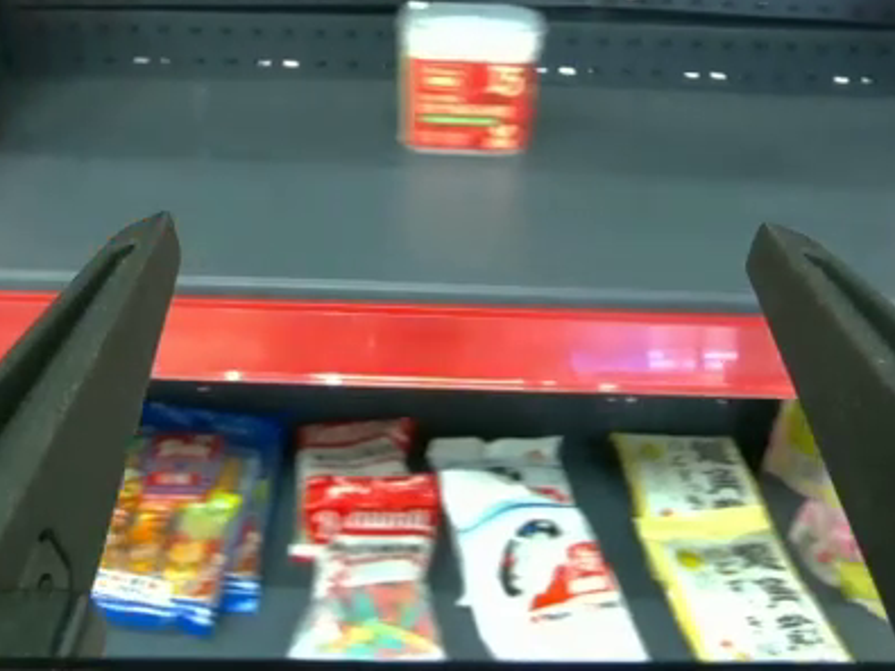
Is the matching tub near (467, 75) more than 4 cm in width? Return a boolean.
true

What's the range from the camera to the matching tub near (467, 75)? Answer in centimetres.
46.5

